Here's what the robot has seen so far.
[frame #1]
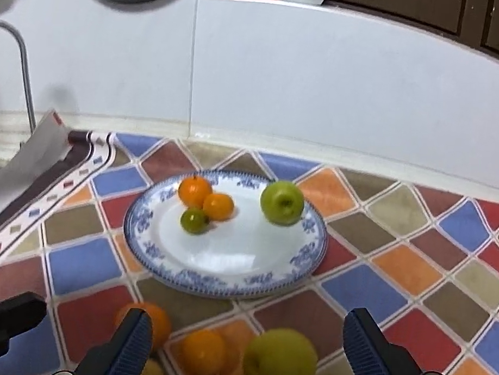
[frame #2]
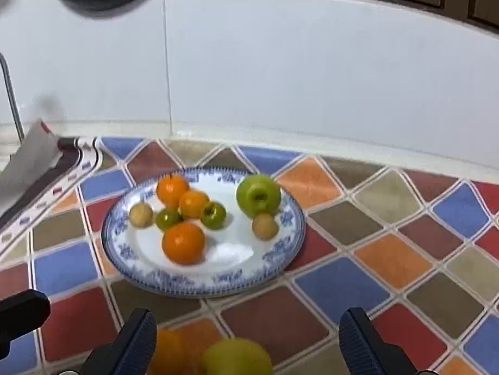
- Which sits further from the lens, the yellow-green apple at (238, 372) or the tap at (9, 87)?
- the tap
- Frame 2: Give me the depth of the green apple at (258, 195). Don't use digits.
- thirty-five centimetres
